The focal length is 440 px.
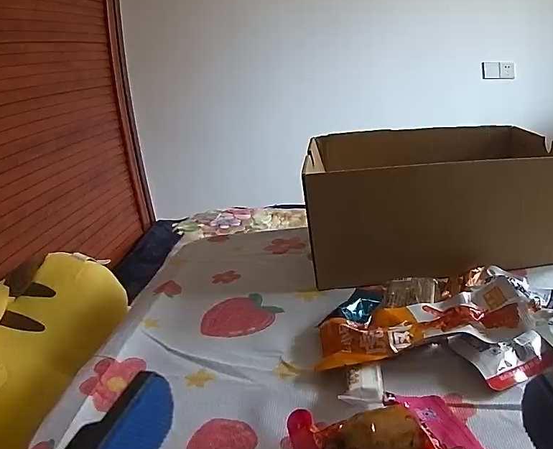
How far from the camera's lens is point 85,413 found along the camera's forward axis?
304 millimetres

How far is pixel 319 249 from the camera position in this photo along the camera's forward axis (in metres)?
0.433

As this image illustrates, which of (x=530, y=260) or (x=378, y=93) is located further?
(x=378, y=93)

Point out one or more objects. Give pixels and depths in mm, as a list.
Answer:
- orange bag (395, 335): 310 mm
- open cardboard box (445, 205): 402 mm
- flower-print table (238, 371): 341 mm
- pink packet (381, 442): 210 mm
- yellow plush toy (21, 349): 551 mm

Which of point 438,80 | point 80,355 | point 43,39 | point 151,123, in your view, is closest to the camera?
point 80,355

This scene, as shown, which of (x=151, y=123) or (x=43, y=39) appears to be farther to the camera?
(x=151, y=123)

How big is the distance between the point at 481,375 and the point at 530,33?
2169 mm

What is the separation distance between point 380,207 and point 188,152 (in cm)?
201.1

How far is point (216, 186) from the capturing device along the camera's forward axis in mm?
2348

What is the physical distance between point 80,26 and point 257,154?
1.344 metres

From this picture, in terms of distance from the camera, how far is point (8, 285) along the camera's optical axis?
0.611 metres

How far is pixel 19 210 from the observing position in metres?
0.769

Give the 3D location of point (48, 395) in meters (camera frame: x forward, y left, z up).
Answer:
(0.527, 0.329, -0.228)

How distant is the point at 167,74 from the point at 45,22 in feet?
4.472

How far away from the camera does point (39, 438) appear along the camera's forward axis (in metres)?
0.277

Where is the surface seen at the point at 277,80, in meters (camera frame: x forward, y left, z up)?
(2.106, 0.010, 0.707)

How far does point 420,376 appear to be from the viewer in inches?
11.63

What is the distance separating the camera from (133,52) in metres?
2.146
